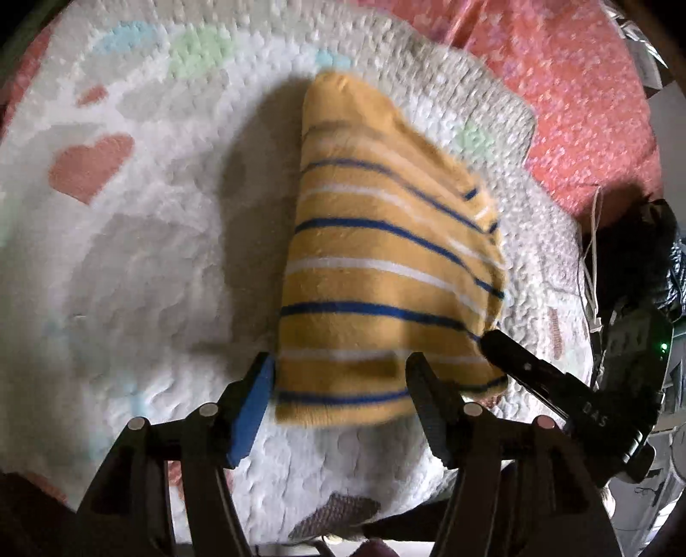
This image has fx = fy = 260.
Compare the depth of pixel x=296, y=103 and pixel x=272, y=246; which is closer to the camera? Reply in plain English.

That would be pixel x=272, y=246.

Find a pastel quilt. Give the pixel, then the depth in m.

x=129, y=257, 0.126 m

Depth order question: does pixel x=303, y=375 come after pixel x=306, y=72 going away from the camera?

no

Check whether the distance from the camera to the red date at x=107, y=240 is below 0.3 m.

I can't find the red date in this picture.

Give a pixel on a small folded garment, and its distance along the optical axis in m.

x=386, y=274, 0.132 m

